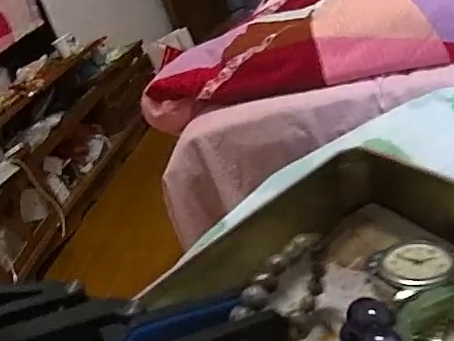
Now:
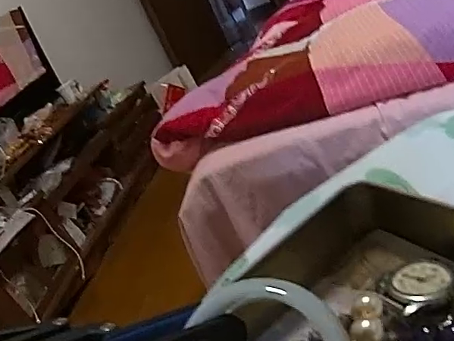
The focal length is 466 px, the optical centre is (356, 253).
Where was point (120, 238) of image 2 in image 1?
[104, 197]
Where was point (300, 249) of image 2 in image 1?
[285, 217]
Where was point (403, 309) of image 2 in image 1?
[395, 293]
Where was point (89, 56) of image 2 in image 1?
[88, 11]
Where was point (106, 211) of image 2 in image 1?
[92, 169]
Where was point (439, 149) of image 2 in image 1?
[444, 124]
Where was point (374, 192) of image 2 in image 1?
[372, 160]
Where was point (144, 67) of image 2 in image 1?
[143, 27]
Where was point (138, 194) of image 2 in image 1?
[126, 154]
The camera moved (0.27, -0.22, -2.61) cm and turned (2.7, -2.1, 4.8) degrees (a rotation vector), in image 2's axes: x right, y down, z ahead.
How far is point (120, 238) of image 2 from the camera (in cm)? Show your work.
Match in image 1: (104, 197)
Lens distortion: too large to triangulate
Depth ≈ 174.9 cm
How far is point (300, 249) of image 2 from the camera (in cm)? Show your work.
Match in image 1: (285, 217)
Lens distortion: small
Corrected for the turn = (285, 217) rotated by (-2.7, 2.1, -4.8) degrees = (301, 244)
Shift in y = 244 - 249 = -5 px, too small to triangulate
Depth ≈ 24.2 cm
